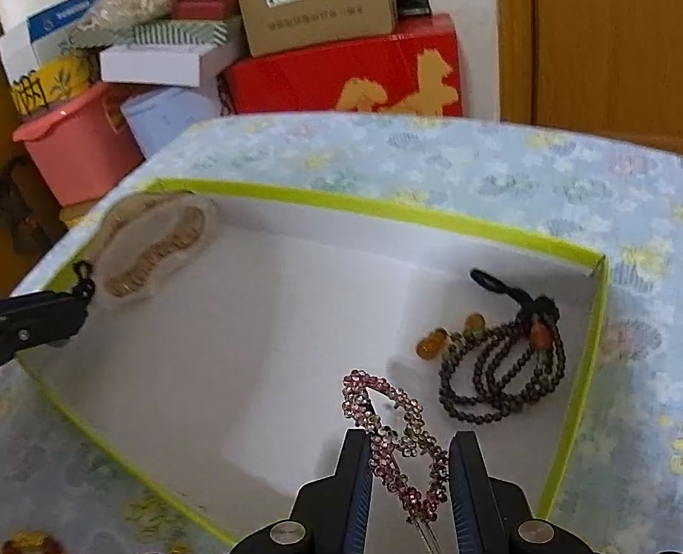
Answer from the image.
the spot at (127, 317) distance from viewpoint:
24.4 cm
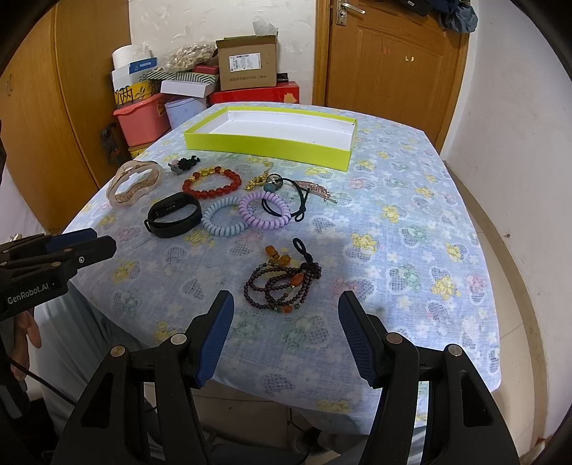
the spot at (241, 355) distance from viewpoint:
13.7 cm
